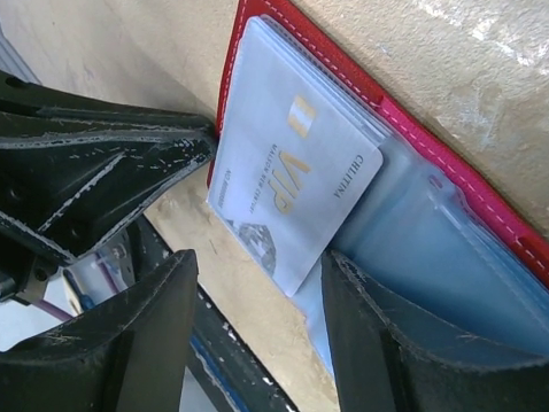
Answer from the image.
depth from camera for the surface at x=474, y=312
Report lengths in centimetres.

10.4 cm.

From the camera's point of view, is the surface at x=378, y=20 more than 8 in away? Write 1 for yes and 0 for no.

0

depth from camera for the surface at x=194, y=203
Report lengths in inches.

9.4 in.

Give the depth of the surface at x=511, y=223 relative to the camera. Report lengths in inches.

3.8 in.

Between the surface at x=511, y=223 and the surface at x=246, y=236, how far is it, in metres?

0.108 m.

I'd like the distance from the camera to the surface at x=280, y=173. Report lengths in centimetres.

14.8 cm.

